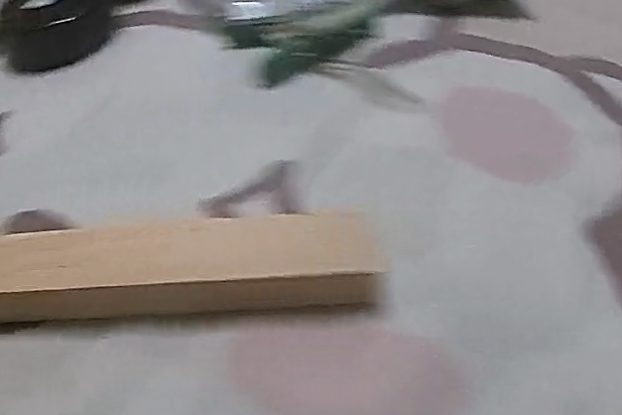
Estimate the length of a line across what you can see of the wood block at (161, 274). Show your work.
Actual size ~ 2.2 cm
Edge pixels: (159, 219), (164, 318)
Size in pixels = sqrt((164 - 159)**2 + (318 - 219)**2) = 99 px
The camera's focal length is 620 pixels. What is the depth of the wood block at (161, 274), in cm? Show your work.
Depth = focal length * actual size / size in pixels = 620 * 2.2 / 99 = 13.8 cm
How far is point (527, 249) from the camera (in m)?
0.15
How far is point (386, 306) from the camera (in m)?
0.14
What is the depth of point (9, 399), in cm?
11.7
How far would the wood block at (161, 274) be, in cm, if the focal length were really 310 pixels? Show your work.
Depth = focal length * actual size / size in pixels = 310 * 2.2 / 99 = 6.9 cm
